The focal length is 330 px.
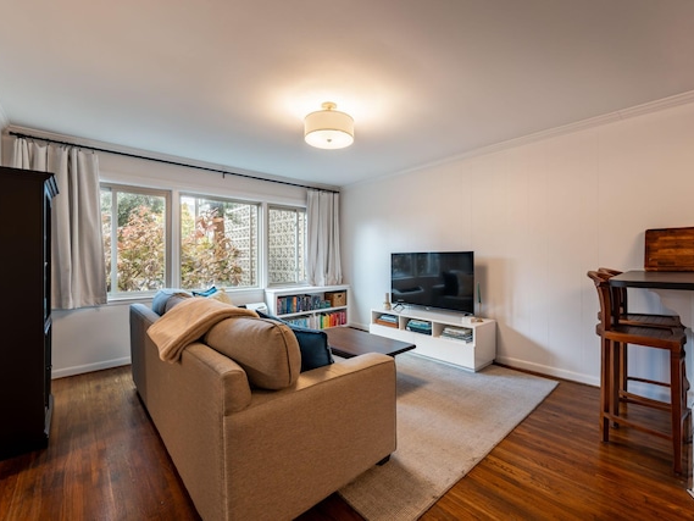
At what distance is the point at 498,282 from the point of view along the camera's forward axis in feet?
11.4

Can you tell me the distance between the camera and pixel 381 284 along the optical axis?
4774mm

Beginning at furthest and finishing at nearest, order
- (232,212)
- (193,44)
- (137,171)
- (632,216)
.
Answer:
1. (232,212)
2. (137,171)
3. (632,216)
4. (193,44)

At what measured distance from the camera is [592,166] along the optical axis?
2814 mm

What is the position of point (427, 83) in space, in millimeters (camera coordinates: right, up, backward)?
(548, 1196, -2218)

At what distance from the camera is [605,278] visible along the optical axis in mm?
1830

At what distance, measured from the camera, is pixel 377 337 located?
322cm

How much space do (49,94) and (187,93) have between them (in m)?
1.00

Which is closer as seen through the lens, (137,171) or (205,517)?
(205,517)

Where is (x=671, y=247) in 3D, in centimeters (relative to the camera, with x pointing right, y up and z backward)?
(239, 10, -236)

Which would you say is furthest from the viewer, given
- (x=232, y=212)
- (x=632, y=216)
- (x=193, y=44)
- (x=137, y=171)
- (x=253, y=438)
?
(x=232, y=212)

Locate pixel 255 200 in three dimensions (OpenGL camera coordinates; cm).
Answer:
(-126, 83, -460)

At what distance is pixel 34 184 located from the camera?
6.54 ft

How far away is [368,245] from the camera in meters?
4.96

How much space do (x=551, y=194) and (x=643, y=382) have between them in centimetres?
168

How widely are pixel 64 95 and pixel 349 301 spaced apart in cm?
400

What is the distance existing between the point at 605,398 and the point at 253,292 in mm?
3878

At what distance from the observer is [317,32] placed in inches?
68.2

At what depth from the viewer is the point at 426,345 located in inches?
142

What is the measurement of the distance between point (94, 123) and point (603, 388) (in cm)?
436

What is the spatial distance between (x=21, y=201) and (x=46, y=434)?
143cm
